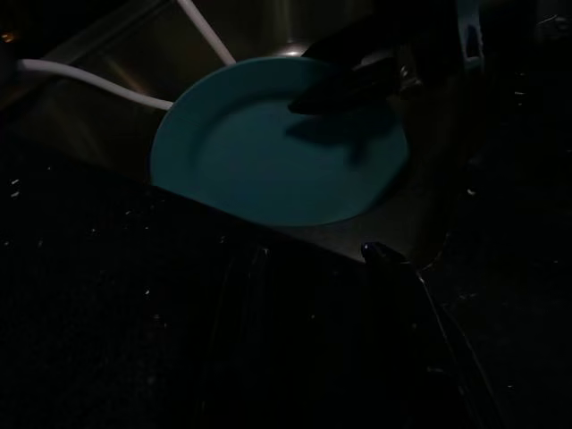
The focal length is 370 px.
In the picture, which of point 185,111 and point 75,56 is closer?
point 185,111

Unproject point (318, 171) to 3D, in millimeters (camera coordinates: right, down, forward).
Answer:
(18, -25, 229)

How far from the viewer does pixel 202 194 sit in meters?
0.231

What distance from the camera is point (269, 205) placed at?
0.225m

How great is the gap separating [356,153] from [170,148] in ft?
0.370

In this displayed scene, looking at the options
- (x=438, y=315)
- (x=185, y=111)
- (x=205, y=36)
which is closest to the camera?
(x=438, y=315)

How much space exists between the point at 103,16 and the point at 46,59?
8.9cm

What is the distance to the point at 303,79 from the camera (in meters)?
0.252

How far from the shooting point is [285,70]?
25.0 centimetres

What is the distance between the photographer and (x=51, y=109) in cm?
35.3

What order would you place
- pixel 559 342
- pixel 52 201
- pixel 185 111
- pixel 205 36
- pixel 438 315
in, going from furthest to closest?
pixel 205 36, pixel 185 111, pixel 52 201, pixel 559 342, pixel 438 315

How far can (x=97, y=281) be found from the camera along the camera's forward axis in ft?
0.441

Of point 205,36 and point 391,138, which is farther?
point 205,36

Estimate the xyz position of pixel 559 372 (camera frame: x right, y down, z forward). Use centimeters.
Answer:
(7.8, 4.7, 10.5)

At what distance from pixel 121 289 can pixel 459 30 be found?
194 mm

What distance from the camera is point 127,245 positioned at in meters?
0.144

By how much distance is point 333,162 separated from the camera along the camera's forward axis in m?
0.229

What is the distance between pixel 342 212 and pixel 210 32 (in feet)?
0.773

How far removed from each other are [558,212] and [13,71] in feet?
1.401

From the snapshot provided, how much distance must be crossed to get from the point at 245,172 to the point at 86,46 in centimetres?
28.7

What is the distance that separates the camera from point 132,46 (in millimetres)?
423

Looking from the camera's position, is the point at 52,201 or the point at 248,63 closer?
the point at 52,201

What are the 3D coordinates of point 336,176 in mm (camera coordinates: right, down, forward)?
(29, -22, 227)
